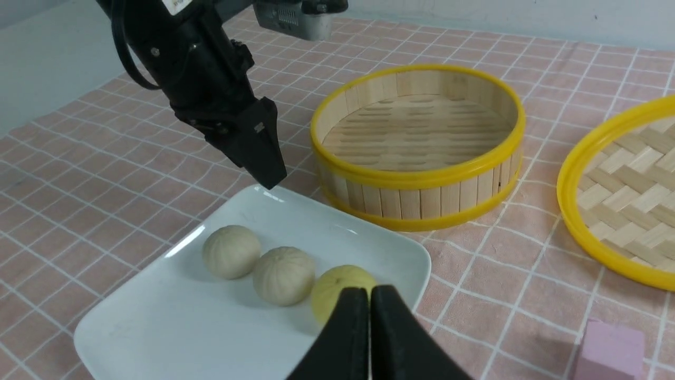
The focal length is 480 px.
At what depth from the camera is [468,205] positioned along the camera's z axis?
1.522 ft

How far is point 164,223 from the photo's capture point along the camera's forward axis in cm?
56.8

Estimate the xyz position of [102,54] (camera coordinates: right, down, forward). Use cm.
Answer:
(-48.4, -28.5, 95.1)

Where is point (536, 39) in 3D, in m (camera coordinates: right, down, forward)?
(0.301, -0.255, 0.768)

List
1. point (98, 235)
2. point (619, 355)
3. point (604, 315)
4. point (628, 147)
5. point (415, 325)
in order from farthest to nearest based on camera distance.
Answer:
point (98, 235), point (628, 147), point (604, 315), point (619, 355), point (415, 325)

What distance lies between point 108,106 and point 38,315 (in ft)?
1.623

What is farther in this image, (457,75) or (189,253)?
(457,75)

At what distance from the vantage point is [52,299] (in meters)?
0.497

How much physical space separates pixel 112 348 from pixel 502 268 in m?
0.344

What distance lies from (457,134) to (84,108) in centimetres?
70.1

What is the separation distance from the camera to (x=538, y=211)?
18.46 inches

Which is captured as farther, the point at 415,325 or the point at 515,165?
the point at 515,165

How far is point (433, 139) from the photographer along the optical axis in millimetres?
554

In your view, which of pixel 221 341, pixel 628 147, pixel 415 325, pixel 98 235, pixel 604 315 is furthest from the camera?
pixel 98 235

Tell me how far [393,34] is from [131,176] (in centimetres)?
52.0

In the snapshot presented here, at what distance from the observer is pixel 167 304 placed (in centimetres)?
44.6

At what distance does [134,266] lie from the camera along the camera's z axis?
1.690 feet

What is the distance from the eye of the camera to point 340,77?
2.566ft

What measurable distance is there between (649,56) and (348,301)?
2.412ft

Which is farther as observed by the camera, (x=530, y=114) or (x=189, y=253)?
(x=530, y=114)

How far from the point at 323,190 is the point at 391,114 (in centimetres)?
14.4

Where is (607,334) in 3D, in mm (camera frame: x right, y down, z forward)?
(175, 91, 323)

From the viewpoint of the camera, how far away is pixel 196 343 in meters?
0.410
